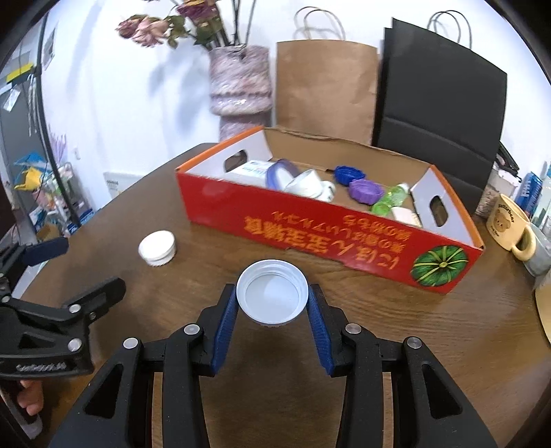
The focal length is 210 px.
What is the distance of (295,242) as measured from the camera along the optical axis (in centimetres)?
20.2

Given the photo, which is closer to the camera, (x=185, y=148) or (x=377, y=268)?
(x=377, y=268)

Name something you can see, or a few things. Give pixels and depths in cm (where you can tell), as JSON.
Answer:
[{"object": "dark wooden table", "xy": [448, 327]}, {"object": "white ribbed plastic jar lid", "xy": [272, 292], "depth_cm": 11.5}]

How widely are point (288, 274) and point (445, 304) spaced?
0.182m

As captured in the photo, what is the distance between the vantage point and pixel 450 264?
14.2cm

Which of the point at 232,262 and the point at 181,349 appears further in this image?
the point at 232,262

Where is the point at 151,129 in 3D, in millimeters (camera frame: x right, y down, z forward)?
(-413, -357, 574)

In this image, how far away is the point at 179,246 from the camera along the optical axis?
8.61 inches

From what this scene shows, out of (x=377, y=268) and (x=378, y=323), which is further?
(x=377, y=268)

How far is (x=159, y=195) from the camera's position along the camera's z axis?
1.000 ft

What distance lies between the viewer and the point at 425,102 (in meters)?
0.227

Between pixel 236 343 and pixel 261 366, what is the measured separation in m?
0.026

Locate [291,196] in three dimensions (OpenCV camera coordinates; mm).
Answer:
(16, -30, 168)

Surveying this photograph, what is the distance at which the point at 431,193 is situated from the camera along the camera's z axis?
0.249m

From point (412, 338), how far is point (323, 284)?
0.123 m

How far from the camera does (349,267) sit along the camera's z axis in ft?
0.647

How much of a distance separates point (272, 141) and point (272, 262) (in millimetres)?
312

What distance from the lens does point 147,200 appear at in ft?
0.968
